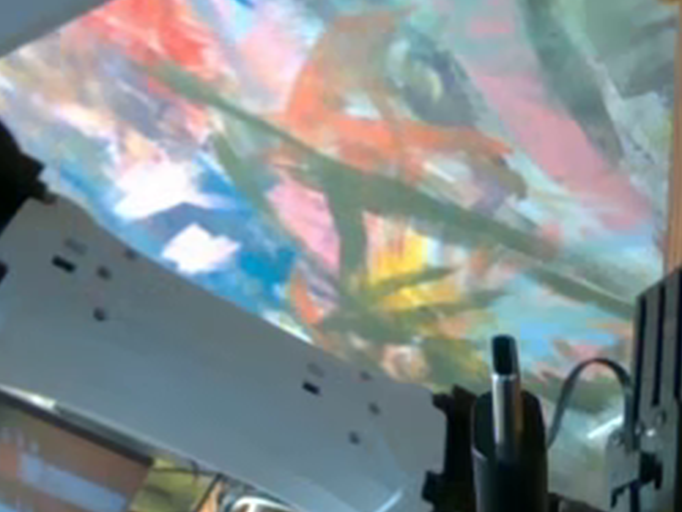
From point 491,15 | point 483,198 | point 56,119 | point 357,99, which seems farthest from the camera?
point 56,119

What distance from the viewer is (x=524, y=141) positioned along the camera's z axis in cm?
102.5

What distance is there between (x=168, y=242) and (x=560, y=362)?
0.636 meters

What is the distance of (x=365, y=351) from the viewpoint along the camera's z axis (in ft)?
5.047

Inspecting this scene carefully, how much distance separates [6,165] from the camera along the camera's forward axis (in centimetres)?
34.6

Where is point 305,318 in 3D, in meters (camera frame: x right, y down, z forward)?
(-0.052, 0.104, 1.500)

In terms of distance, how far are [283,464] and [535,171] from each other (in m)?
0.762

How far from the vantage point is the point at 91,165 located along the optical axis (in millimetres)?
1313

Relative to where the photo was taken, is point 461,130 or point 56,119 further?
point 56,119

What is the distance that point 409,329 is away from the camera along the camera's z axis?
1440 mm

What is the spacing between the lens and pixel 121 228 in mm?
1427

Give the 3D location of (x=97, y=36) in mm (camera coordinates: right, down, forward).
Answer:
(-276, -255, 1092)

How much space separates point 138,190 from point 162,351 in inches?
39.92

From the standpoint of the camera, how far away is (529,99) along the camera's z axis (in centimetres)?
97.1

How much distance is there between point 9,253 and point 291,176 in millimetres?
880

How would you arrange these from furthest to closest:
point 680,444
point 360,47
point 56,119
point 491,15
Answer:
point 56,119 > point 360,47 > point 491,15 > point 680,444

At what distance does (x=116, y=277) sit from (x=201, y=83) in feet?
2.583

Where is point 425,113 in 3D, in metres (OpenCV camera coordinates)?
(0.102, -0.166, 1.036)

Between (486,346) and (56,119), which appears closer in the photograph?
(56,119)

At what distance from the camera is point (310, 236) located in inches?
51.64

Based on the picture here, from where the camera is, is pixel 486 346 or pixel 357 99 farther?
pixel 486 346

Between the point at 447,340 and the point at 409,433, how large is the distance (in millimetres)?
1053

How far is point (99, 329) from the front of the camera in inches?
13.49
